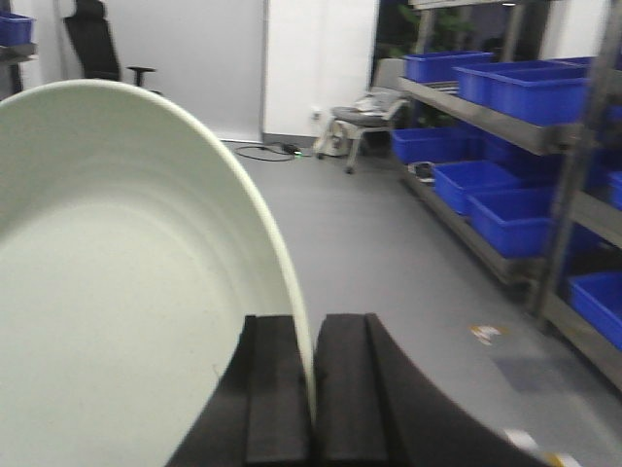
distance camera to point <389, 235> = 264 cm
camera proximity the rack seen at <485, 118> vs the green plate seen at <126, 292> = the green plate
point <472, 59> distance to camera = 313 cm
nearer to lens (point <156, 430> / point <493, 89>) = point <156, 430>
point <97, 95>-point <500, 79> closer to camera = point <97, 95>
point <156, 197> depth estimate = 16 cm
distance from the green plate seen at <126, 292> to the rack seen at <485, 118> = 230 cm
